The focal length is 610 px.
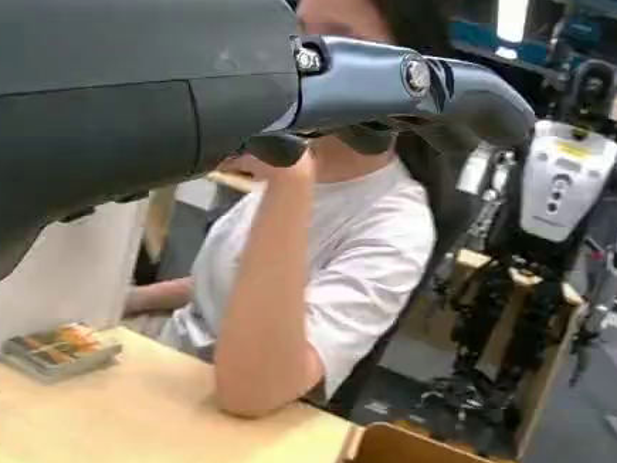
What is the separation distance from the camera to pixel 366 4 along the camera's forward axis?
23.41 inches

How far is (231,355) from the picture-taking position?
529mm

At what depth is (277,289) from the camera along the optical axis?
1.723ft

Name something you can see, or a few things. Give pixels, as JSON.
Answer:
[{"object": "box", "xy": [400, 462]}]

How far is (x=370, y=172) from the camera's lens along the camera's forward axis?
2.241 ft

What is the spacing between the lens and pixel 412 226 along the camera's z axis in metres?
0.65
